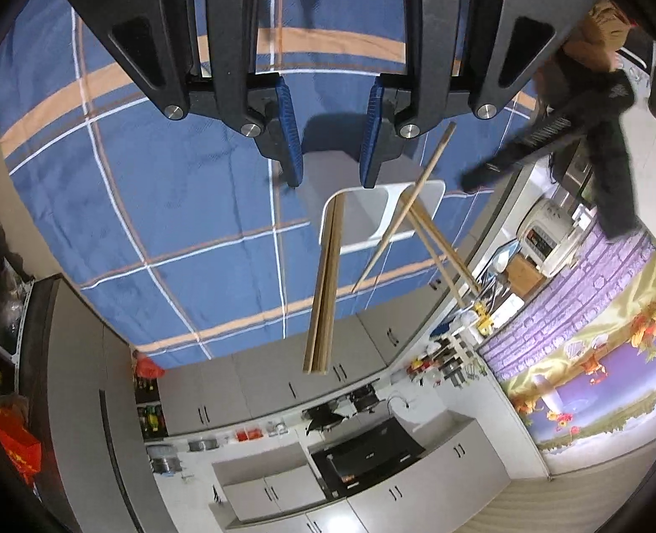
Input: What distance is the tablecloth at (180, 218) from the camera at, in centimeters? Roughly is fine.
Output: 26 cm
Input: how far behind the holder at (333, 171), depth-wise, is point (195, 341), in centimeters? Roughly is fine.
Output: 22 cm
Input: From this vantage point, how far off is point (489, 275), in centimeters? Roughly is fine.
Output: 121 cm
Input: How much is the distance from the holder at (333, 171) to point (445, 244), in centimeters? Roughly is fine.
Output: 17 cm
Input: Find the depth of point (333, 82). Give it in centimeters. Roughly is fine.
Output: 21 cm
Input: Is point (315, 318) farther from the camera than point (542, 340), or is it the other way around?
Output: point (542, 340)
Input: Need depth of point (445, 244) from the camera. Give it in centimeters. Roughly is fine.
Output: 30 cm
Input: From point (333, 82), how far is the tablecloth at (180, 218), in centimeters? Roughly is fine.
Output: 22 cm
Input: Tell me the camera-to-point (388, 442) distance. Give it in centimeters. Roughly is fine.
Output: 192 cm
